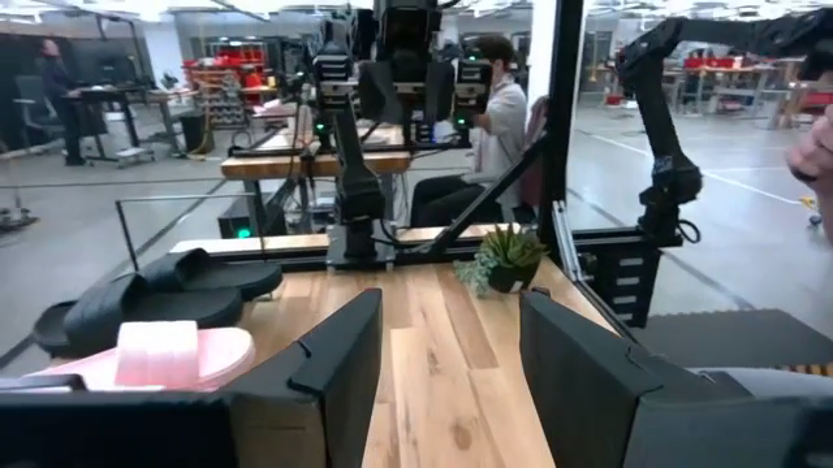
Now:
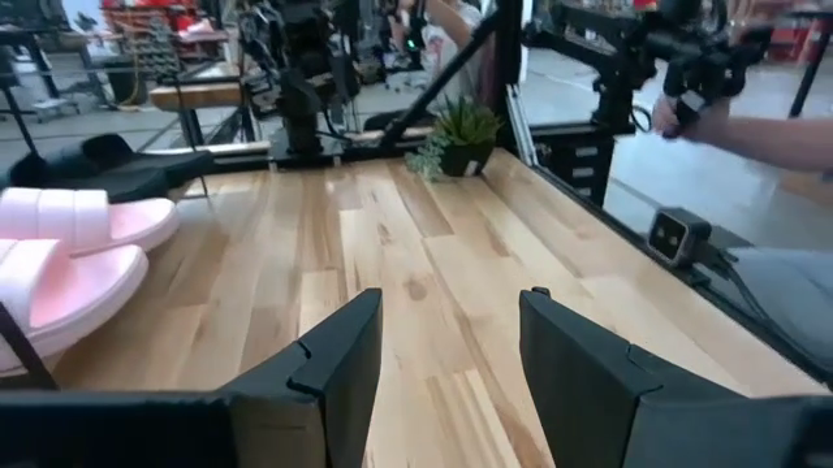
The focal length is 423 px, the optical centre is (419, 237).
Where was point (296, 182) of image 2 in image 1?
[351, 288]
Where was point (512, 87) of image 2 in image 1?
[558, 203]
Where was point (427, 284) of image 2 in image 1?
[472, 430]
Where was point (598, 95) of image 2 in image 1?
[645, 207]
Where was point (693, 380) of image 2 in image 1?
on the gripper
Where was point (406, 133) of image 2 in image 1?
[457, 237]
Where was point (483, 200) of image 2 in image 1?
hidden
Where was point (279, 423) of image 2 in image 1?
on the gripper
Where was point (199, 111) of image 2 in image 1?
[262, 181]
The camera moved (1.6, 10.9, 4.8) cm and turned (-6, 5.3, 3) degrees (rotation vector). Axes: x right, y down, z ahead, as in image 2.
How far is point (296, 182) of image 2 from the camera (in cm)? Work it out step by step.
In image 1: (351, 288)
Lens distortion: small
Corrected for the turn = (351, 288) rotated by (6, -5.3, -3) degrees = (312, 249)
Disparity in y = 249 − 182 = 67 px
Pixels from centre = 249 − 237 = 12 px
Depth = (focal length × move down − pixels from centre × move ahead) ÷ disparity = (423 × 10.9 − 12 × 4.8) ÷ 67 = (4610.7 − 57.6) ÷ 67 = 4553.1 ÷ 67 = 68.0 cm
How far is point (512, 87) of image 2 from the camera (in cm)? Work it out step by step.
In image 1: (558, 203)
Lens distortion: small
Corrected for the turn = (558, 203) rotated by (6, -5.3, -3) degrees = (514, 153)
Disparity in y = 153 − 87 = 66 px
Pixels from centre = 153 − 237 = -84 px
Depth = (focal length × move down − pixels from centre × move ahead) ÷ disparity = (423 × 10.9 − (-84) × 4.8) ÷ 66 = (4610.7 − (-403.2)) ÷ 66 = 5013.9 ÷ 66 = 76.0 cm
